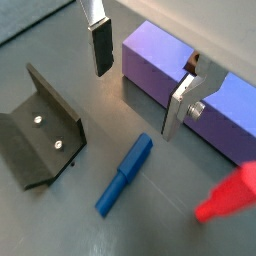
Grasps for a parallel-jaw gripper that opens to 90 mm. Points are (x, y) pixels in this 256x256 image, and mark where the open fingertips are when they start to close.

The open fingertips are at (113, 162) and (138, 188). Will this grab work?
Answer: Yes

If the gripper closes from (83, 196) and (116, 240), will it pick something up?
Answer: No

